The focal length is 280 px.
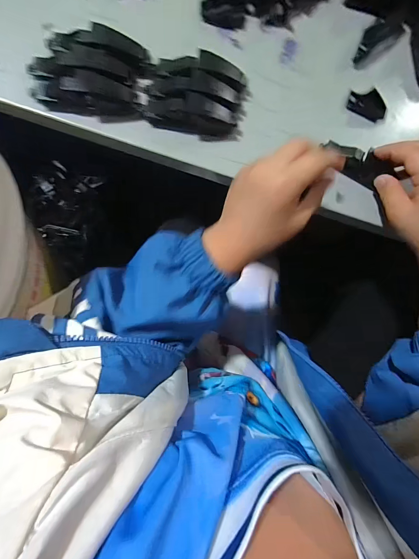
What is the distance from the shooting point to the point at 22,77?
0.736 ft

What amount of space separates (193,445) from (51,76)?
0.902ft

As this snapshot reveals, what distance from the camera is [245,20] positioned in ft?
0.861

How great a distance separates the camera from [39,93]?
215mm

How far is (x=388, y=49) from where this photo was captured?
288mm

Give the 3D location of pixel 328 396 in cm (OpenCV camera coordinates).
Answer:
(8.6, 8.4, 20.1)

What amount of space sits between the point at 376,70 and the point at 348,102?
57 mm

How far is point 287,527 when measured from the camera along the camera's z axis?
13.0 cm

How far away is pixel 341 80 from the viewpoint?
27.1 centimetres

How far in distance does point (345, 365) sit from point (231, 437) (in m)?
0.309

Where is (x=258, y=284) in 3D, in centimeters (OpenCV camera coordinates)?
(7.2, 0.7, 40.7)

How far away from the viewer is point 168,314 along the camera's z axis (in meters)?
0.190

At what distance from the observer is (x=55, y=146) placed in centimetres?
58.5

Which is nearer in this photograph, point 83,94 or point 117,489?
point 117,489

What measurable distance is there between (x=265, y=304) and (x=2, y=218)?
0.311m

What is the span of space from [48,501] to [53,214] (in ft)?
2.045

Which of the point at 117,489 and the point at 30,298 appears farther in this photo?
the point at 30,298

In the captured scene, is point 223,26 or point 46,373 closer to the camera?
point 46,373

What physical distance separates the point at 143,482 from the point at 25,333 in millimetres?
98

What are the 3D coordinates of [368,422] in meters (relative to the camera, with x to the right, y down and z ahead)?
(0.104, 0.094, 0.182)

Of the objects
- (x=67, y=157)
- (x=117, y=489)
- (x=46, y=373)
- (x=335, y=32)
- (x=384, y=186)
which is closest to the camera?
(x=117, y=489)

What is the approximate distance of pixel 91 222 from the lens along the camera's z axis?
59.6 centimetres

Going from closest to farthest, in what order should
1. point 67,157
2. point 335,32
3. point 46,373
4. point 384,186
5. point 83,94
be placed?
1. point 46,373
2. point 83,94
3. point 384,186
4. point 335,32
5. point 67,157
